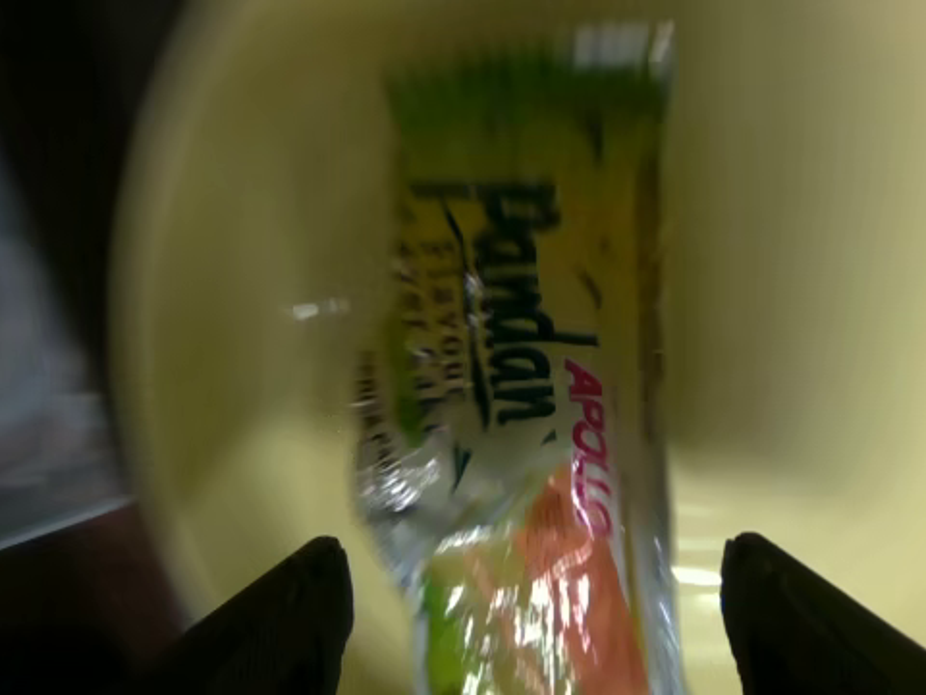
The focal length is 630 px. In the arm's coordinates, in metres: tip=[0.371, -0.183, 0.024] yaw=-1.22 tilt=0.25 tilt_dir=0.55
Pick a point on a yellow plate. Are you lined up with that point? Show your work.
Yellow plate: at (903, 161)
Going straight down, the gripper lands at: (524, 549)
Gap right in the image ≈ 0.058 m
Gap up in the image ≈ 0.062 m
Image right, in the arm's axes = (cos(yaw), sin(yaw)) = (cos(-1.22), sin(-1.22)) = (0.344, -0.939)
Image up, in the arm's axes = (-sin(yaw), cos(yaw)) = (0.939, 0.344)
Move = gap right * image right + gap up * image up = 0.058 * (0.344, -0.939) + 0.062 * (0.939, 0.344) = (0.078, -0.033) m
Target = tip + move = (0.371, -0.183) + (0.078, -0.033) = (0.449, -0.216) m
Distance to move = sqrt(0.078^2 + (-0.033)^2) = 0.085 m
Lined up (within 0.02 m)? 0.085 >= 0.02, so no
